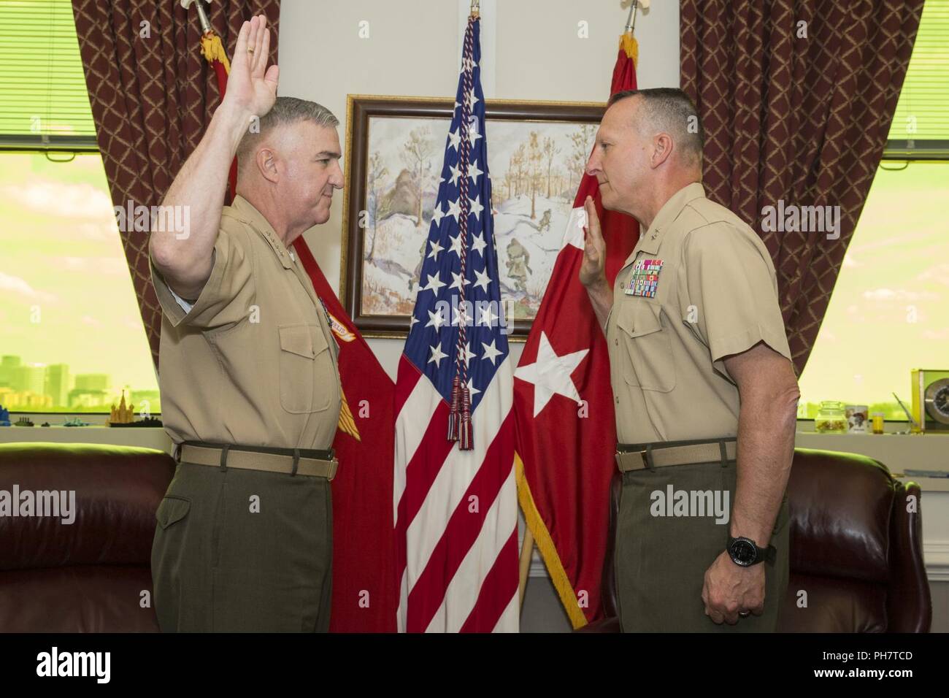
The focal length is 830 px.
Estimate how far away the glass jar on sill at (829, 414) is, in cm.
351.2
